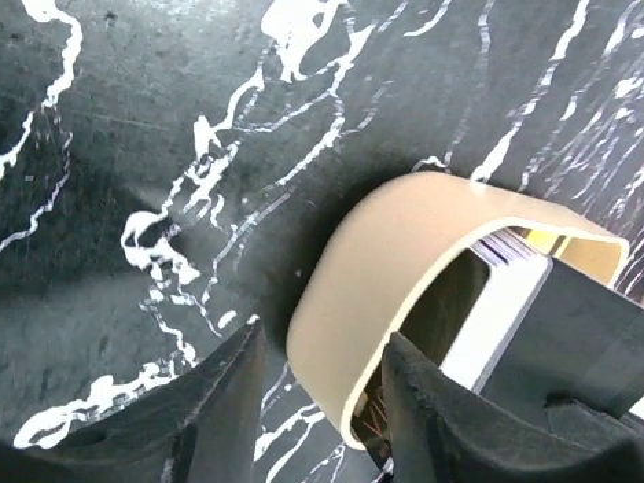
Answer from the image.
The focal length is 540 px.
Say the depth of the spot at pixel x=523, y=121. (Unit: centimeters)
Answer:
22.6 centimeters
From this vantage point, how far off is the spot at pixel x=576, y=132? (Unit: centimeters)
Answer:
26.2 centimeters
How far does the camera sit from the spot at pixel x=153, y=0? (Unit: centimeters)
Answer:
11.2 centimeters
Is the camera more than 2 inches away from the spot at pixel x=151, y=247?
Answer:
Yes
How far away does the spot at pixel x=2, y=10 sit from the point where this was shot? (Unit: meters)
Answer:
0.098 meters
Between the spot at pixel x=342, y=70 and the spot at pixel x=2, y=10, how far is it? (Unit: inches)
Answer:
3.3 inches
